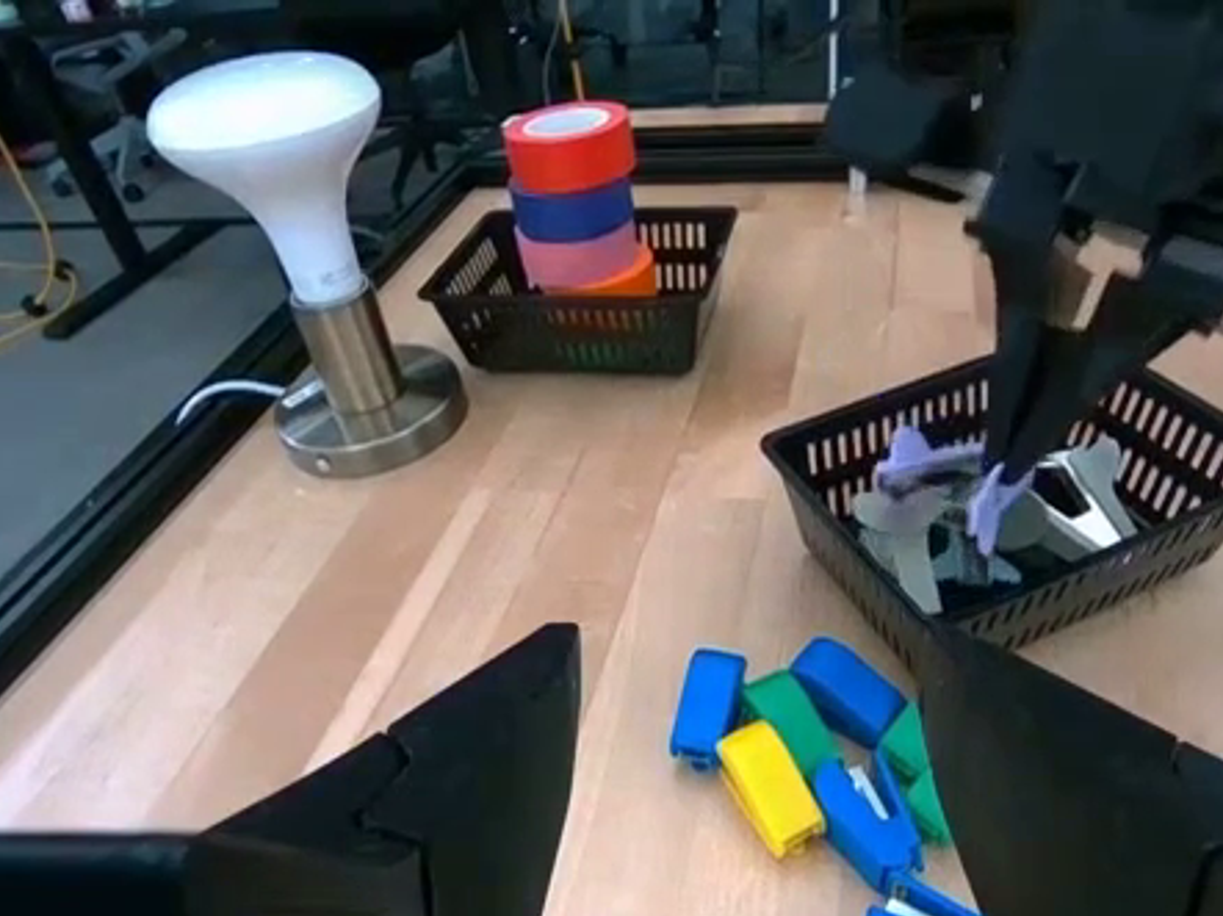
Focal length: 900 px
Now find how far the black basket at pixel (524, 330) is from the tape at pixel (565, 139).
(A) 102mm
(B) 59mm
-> (A)
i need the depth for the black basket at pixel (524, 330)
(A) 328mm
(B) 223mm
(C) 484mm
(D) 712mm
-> (C)
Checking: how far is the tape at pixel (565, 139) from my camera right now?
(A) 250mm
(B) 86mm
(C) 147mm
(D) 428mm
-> (D)
